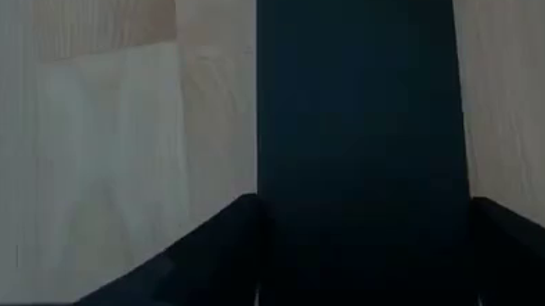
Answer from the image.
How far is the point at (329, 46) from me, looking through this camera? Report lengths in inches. 4.1 in
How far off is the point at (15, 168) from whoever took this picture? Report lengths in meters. 0.117 m
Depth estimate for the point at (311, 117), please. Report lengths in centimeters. 10.1 cm
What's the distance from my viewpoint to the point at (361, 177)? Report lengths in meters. 0.098 m
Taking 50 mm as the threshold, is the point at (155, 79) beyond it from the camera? Yep
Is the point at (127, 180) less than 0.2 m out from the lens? Yep
